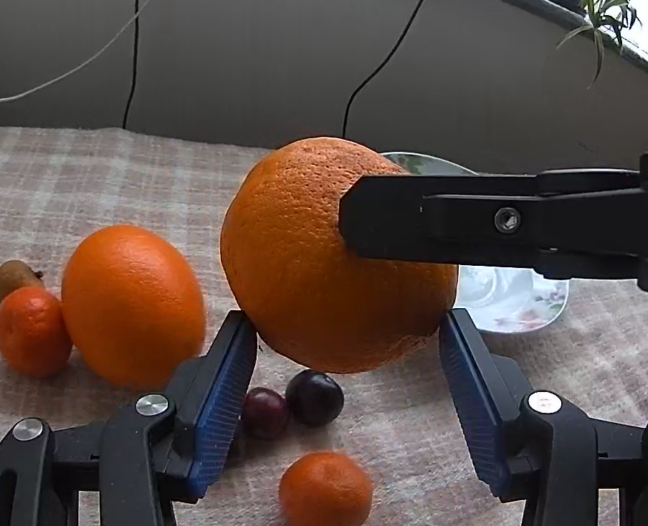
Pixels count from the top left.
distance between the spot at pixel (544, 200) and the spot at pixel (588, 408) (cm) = 24.5
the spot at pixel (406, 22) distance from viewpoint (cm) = 42.2
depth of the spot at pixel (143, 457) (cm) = 6.7
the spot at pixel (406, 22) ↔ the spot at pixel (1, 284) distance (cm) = 44.5
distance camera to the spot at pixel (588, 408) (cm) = 24.3
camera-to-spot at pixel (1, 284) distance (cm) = 17.8
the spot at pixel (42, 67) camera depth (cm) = 36.2
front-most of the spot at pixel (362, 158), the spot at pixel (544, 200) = spot at pixel (544, 200)
